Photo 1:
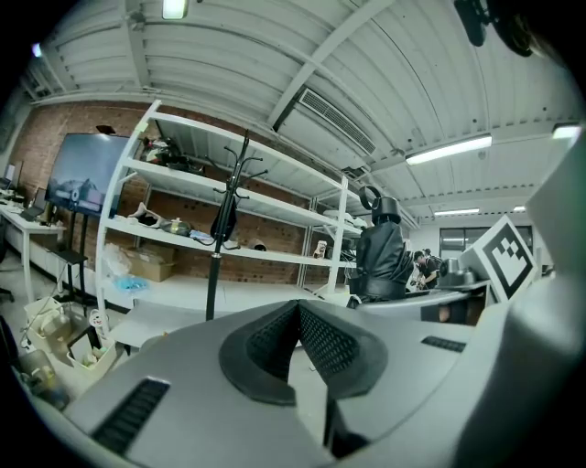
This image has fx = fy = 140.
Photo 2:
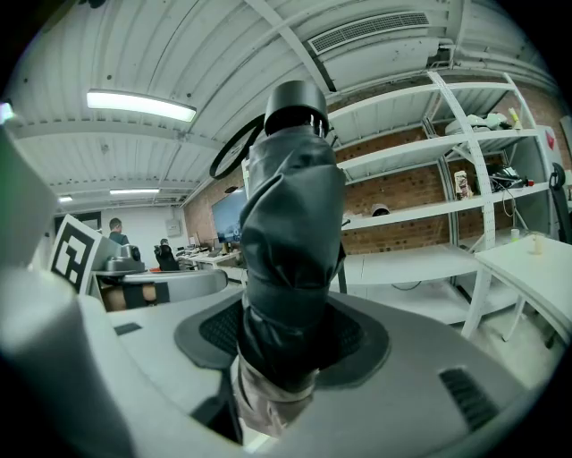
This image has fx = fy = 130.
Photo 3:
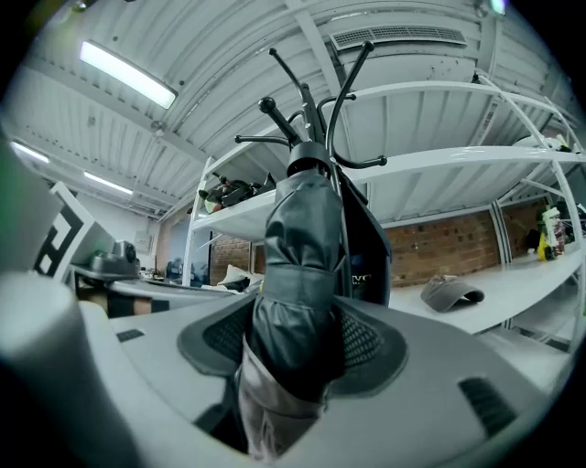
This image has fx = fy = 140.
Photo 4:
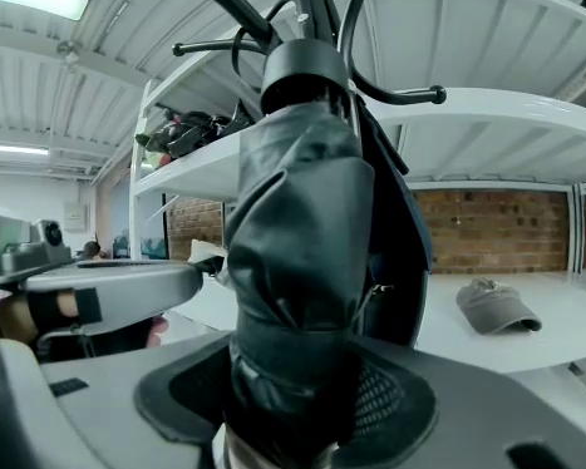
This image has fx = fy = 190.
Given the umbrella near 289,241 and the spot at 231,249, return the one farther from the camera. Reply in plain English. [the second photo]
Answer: Probably the spot at 231,249.
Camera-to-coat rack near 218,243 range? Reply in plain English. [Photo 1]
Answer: About 72.0 cm from the camera.
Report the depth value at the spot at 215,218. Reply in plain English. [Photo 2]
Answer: Looks like 225.0 cm.
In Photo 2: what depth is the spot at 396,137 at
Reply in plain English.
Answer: It's about 103.8 cm away.
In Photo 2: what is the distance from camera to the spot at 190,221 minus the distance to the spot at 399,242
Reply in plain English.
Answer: Estimated 298.7 cm.
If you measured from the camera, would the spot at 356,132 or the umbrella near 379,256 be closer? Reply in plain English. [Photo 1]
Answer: The umbrella near 379,256, I think.
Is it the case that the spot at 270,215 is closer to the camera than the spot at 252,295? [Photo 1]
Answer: no
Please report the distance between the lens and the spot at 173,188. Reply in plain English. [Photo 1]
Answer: That's 102.6 cm.
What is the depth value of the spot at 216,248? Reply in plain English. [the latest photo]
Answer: Looks like 80.1 cm.
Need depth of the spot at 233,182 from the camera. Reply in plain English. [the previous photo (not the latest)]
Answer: The camera is 72.3 cm from the spot at 233,182.
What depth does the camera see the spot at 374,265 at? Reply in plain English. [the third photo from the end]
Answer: 102.3 cm or so.
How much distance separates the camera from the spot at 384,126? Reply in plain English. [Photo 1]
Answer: Its depth is about 138.9 cm.
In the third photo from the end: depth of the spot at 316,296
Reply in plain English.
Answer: It's 6.9 cm away.
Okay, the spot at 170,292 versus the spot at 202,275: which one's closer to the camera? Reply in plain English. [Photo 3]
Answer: The nearer one is the spot at 170,292.
